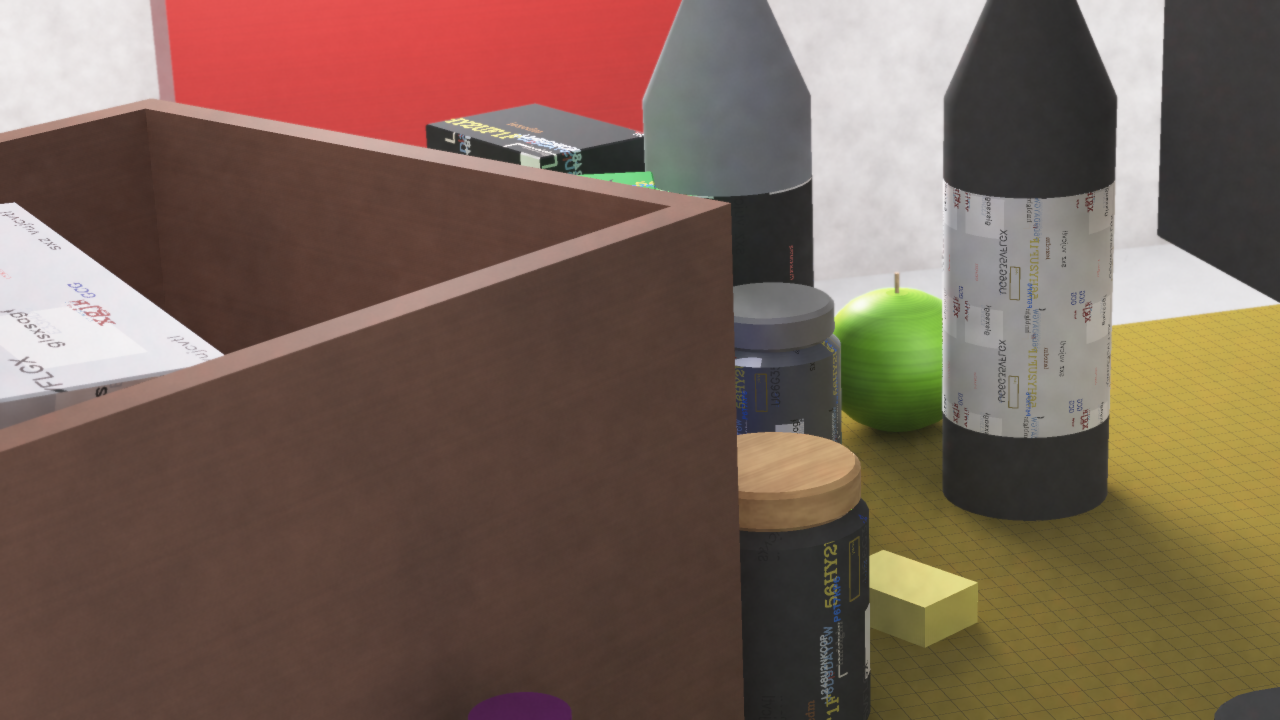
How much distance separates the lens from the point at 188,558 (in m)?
0.64

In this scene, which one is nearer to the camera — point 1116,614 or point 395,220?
point 395,220

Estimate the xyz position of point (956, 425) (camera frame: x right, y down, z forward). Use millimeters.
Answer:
(144, 30, 1099)

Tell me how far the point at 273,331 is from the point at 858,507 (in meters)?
0.24

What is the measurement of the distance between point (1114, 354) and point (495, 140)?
0.38 m

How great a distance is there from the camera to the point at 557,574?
2.462ft

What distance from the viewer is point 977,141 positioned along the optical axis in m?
1.05

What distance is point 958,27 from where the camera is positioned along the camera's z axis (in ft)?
11.86

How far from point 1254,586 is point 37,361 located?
56.7 centimetres

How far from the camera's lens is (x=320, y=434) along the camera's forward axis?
2.177 ft

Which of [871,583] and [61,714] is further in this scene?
[871,583]

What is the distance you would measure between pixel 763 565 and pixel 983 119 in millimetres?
277

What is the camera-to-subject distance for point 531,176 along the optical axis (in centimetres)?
82.6

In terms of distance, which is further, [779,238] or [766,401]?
[779,238]

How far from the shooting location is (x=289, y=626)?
668 mm

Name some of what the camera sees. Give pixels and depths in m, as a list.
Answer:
- block (919, 599): 0.972 m

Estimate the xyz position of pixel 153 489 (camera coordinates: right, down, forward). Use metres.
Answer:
(-0.125, 0.033, 0.623)

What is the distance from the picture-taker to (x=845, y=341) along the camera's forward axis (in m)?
1.18
